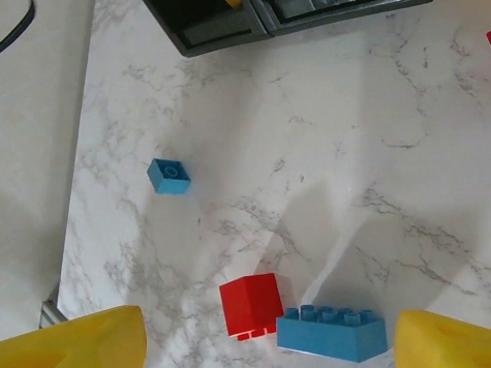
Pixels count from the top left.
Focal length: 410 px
Name the horizontal direction in the image that the long blue lego seen at 344,334 should be moved to align with the gripper.
[1] left
[2] right
1
To bring the blue brick seen at 170,179 over to the long blue lego seen at 344,334, does the robot need to move it down or up in the image?
[1] down
[2] up
1
Which is it for the long blue lego seen at 344,334 to reach the blue brick seen at 170,179: farther from the camera, or closer to it?
[1] farther
[2] closer
1
So in this frame, is the gripper off to the left or the right of the blue brick seen at 170,179?
[1] left
[2] right
2
